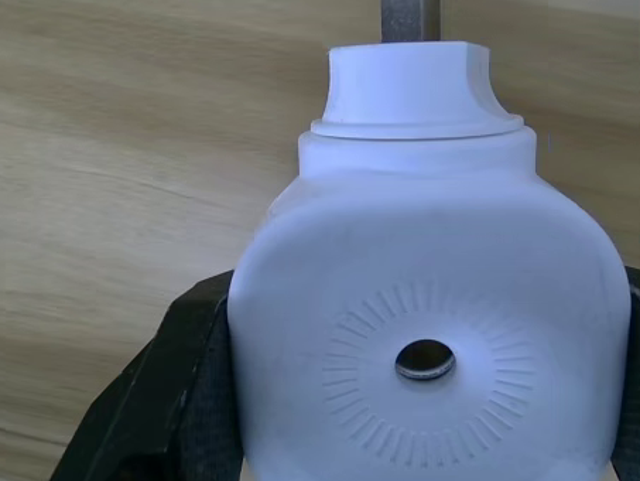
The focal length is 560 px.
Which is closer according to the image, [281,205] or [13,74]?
[281,205]

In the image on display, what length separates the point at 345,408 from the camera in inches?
3.10

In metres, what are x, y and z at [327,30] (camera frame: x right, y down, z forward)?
(0.001, -0.042, 0.108)

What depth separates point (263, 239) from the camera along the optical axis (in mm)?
76

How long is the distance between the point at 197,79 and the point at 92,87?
0.023 meters

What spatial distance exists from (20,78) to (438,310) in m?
0.103

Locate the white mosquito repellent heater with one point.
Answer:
[424,361]

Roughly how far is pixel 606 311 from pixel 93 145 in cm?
10.6

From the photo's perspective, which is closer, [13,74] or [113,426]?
[113,426]

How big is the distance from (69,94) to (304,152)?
6.6 centimetres

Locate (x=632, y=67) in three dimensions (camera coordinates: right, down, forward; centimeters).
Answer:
(6.2, -3.4, 10.2)

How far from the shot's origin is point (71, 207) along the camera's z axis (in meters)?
0.129

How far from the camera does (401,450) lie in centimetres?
8.0

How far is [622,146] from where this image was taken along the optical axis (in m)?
0.106

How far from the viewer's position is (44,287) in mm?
136

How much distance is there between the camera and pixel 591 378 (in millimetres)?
74

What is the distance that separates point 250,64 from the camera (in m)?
0.113
